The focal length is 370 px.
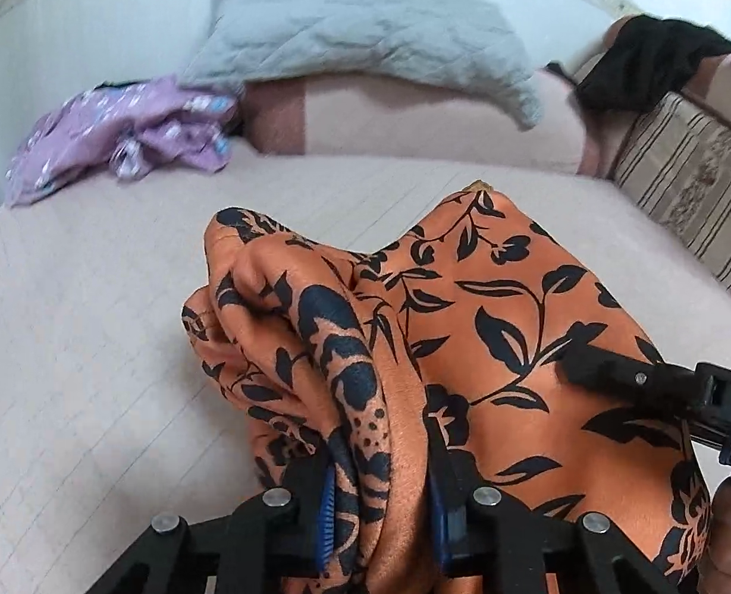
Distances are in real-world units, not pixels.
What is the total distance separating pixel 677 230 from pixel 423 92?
0.646 metres

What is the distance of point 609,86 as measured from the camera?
2.055 feet

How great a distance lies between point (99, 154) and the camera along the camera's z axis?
0.426 metres

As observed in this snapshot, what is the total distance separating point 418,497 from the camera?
0.079 m

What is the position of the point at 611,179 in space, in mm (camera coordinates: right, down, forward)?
(644, -332, 779)

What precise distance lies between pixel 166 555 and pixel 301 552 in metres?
0.028

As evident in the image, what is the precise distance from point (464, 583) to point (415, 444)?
46mm

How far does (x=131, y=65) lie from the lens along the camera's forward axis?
625 mm

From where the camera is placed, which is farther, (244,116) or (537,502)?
(244,116)

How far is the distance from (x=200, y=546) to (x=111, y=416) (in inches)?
7.74

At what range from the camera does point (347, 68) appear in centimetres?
51.9

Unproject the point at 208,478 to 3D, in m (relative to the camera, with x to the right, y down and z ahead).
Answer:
(-0.094, 0.104, 0.182)

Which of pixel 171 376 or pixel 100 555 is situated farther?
pixel 171 376

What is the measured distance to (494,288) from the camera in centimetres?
19.1

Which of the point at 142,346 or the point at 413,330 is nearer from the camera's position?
the point at 413,330

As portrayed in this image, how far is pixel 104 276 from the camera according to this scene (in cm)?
29.8

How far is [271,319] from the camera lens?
0.116 meters

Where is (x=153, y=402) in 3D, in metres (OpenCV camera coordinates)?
(-0.145, 0.068, 0.211)

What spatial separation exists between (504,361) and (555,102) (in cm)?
77.1

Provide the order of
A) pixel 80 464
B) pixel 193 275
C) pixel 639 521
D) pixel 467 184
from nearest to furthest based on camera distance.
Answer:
pixel 639 521 → pixel 80 464 → pixel 193 275 → pixel 467 184

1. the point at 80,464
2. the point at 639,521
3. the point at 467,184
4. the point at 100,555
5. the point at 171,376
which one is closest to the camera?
the point at 639,521

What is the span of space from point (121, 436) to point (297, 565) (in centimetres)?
19.8

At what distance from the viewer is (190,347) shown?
0.252 metres
